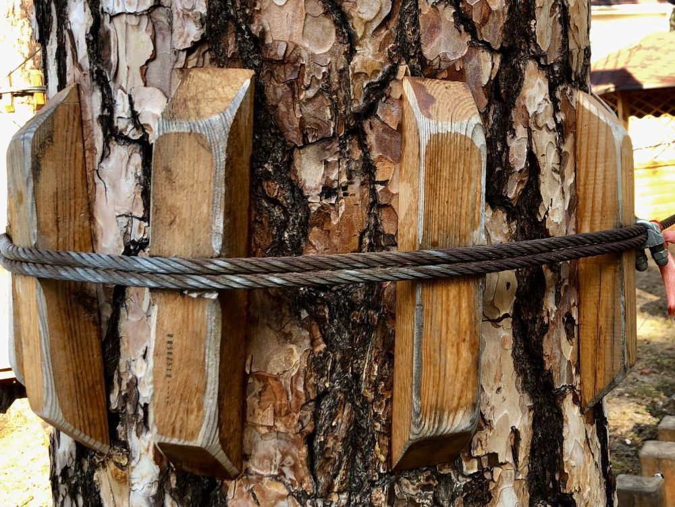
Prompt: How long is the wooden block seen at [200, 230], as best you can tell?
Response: approx. 29.5 centimetres

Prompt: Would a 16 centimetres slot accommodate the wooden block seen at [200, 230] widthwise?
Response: yes

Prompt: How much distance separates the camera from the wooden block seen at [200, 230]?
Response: approx. 73.7 centimetres

